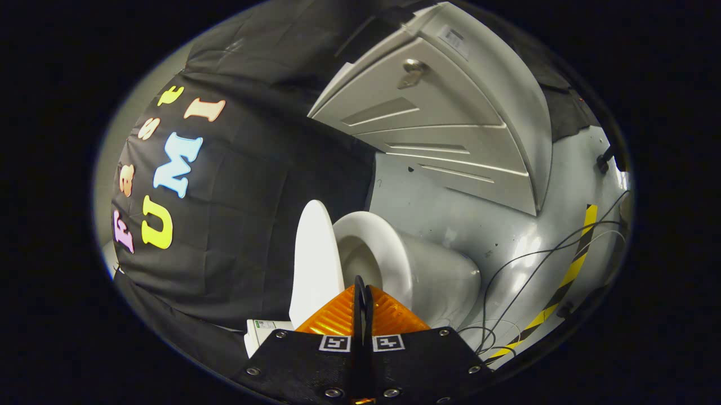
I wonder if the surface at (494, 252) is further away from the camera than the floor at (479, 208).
No.
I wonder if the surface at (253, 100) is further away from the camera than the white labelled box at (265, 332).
Yes.
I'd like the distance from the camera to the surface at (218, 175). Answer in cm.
68.0cm.
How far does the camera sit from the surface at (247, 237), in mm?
787mm.
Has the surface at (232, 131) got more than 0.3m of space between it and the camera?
Yes.
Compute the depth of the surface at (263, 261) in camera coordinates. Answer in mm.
832mm.
